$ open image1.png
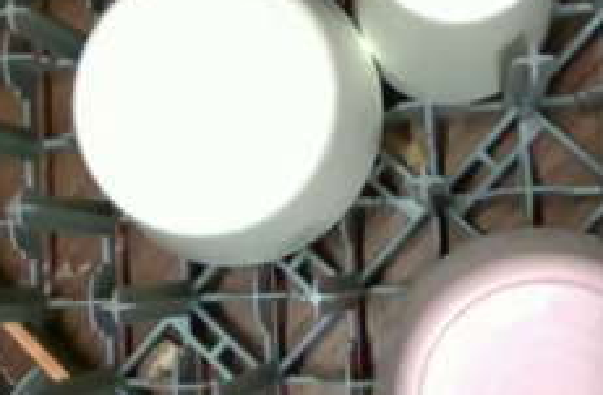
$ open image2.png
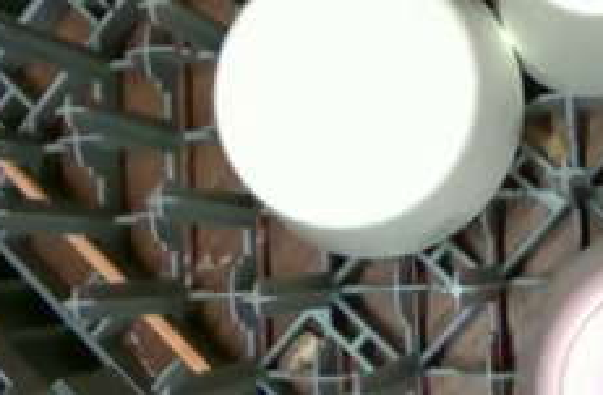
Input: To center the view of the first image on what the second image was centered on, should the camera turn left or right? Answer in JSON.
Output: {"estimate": "left"}
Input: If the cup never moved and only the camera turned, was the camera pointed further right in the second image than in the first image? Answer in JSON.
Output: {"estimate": "no"}
